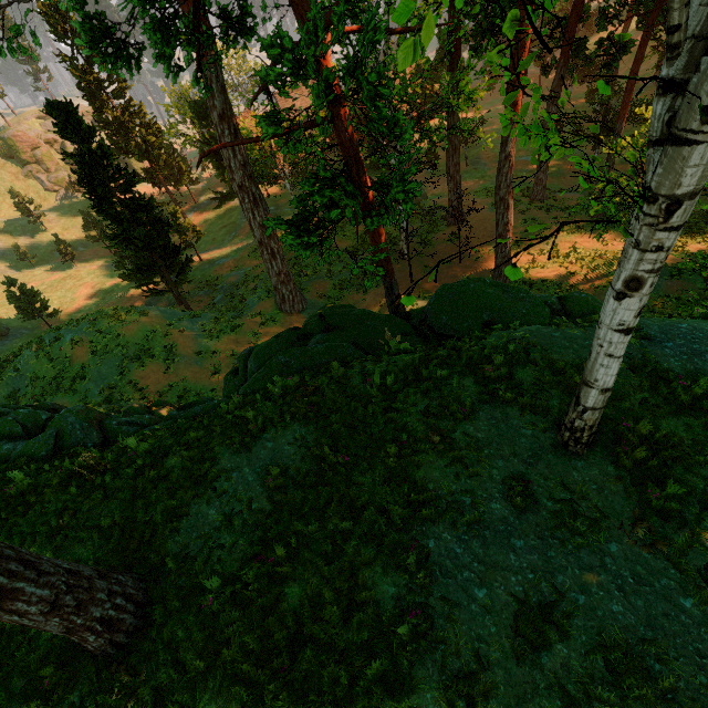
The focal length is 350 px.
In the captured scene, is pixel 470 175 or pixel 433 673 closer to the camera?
pixel 433 673

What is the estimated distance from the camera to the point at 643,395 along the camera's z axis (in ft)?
21.6

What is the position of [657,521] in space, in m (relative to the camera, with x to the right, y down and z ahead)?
(4.48, 2.47, 5.22)

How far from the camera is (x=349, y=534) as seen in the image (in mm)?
5910

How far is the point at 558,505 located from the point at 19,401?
27309 mm

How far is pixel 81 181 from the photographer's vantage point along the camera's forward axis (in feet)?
77.2

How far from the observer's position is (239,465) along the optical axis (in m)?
7.37

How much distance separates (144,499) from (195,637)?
10.0 ft

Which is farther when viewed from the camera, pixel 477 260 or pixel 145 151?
pixel 145 151

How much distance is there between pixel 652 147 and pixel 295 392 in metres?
7.27

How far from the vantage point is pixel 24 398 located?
20594mm

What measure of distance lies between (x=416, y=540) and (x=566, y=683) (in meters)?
2.31

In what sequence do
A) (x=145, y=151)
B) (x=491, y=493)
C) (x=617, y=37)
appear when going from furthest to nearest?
1. (x=145, y=151)
2. (x=491, y=493)
3. (x=617, y=37)

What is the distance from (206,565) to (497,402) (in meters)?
6.15

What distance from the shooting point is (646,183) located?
134 inches

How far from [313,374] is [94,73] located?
4820 cm

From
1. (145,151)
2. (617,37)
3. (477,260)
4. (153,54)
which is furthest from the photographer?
(145,151)

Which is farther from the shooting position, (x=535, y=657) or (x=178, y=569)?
(x=178, y=569)

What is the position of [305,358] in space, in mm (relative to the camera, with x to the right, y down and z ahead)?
(-1421, 147, 10453)

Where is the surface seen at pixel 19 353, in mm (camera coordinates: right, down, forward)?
(-20856, -34, 22062)

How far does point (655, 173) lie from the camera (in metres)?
3.28

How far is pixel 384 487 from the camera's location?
626cm

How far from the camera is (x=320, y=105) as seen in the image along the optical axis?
23.1ft
